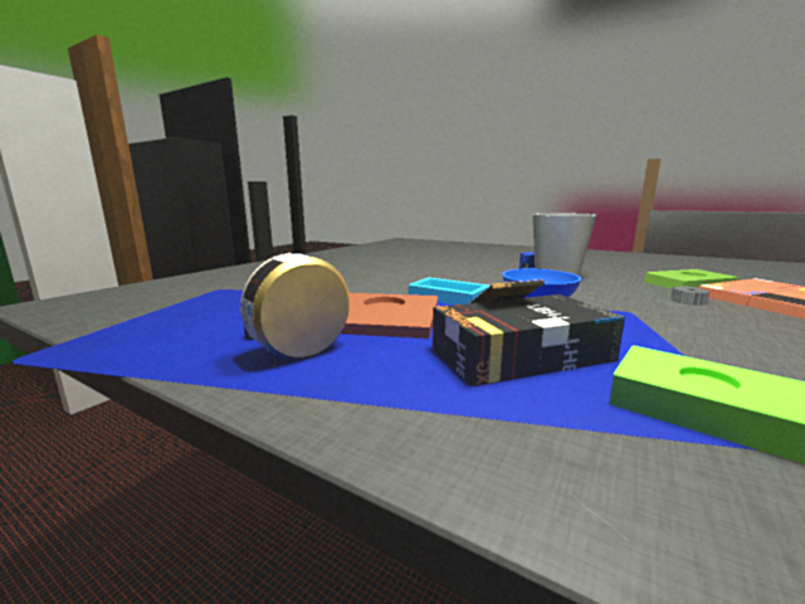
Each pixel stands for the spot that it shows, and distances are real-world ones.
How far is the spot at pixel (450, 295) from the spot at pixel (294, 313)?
23.0 centimetres

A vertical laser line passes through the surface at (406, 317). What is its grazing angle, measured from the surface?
90 deg

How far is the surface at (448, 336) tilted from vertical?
0 deg

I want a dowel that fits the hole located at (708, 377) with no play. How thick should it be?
3.1 centimetres

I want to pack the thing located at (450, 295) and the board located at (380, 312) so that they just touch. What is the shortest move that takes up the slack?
1.5 centimetres

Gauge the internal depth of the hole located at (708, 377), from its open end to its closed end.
0.5 centimetres

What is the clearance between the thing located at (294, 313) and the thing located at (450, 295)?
16.8 centimetres

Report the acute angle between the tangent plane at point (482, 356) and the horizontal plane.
90 deg

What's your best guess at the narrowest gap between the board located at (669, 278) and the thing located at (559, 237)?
10.0 centimetres

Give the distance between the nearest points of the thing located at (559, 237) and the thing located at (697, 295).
12.1 centimetres

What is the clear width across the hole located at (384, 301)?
4.9 centimetres

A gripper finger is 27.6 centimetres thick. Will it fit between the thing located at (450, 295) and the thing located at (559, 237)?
No

